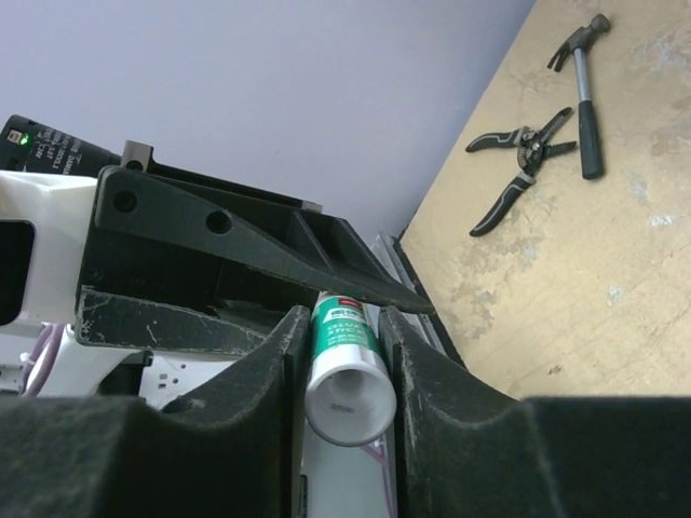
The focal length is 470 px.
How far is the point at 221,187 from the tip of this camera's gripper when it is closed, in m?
0.098

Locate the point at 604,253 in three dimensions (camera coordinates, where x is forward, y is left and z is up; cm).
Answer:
(41.0, -22.9, 0.5)

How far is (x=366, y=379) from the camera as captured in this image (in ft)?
0.344

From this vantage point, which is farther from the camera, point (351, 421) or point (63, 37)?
point (63, 37)

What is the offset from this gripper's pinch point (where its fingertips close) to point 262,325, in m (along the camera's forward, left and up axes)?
(0.025, 0.030, 0.004)

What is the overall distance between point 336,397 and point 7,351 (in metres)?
1.150

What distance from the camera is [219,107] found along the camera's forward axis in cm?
60.6

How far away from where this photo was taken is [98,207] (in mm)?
165

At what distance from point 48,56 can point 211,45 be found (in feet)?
0.597

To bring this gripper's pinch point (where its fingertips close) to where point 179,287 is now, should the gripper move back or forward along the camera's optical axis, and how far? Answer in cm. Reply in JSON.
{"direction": "forward", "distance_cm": 3.8}

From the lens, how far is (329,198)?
0.715 meters

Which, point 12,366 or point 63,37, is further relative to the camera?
point 12,366

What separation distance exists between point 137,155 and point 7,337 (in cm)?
98.5

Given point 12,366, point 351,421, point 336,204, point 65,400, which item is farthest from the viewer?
point 12,366

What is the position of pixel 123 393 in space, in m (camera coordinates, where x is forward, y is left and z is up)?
(0.489, 0.233, -0.141)

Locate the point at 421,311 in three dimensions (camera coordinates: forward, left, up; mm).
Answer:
(167, -27, -19)

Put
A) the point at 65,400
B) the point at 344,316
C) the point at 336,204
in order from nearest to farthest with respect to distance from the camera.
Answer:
the point at 65,400, the point at 344,316, the point at 336,204

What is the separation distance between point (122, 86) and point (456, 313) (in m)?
0.492

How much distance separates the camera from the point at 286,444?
0.292 ft

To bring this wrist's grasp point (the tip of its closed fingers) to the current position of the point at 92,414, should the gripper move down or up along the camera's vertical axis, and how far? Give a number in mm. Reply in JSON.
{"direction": "up", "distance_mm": 17}

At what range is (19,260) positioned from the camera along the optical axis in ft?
0.579

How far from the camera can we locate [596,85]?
0.457m

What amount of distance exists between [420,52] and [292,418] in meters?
0.610

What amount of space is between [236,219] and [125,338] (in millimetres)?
61

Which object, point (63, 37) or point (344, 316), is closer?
point (344, 316)

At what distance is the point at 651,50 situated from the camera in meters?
0.410

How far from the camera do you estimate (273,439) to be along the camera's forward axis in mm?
75
